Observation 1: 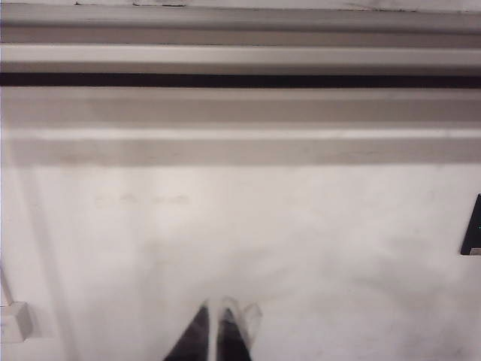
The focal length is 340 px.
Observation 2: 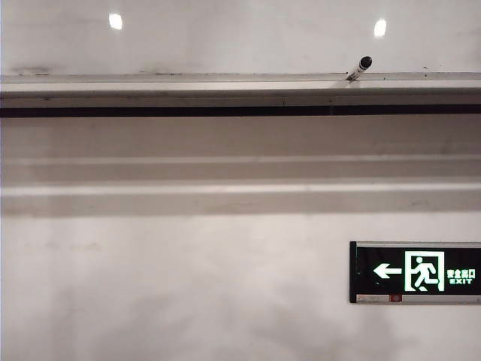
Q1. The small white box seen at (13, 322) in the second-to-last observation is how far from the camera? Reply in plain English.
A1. The small white box seen at (13, 322) in the second-to-last observation appears at a camera distance of 50.7 centimetres.

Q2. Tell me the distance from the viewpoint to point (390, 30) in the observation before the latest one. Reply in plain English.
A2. From the lens, point (390, 30) in the observation before the latest one is about 32.4 centimetres away.

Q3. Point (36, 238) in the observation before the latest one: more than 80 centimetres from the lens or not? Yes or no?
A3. No

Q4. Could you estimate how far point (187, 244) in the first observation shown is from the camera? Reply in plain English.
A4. Point (187, 244) in the first observation shown is at a depth of 48.9 centimetres.

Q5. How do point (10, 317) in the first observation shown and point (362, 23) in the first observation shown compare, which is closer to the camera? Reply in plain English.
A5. Of point (10, 317) in the first observation shown and point (362, 23) in the first observation shown, the shallower in depth is point (362, 23) in the first observation shown.

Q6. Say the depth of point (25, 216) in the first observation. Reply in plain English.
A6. The estimated depth of point (25, 216) in the first observation from the camera is 45.4 centimetres.

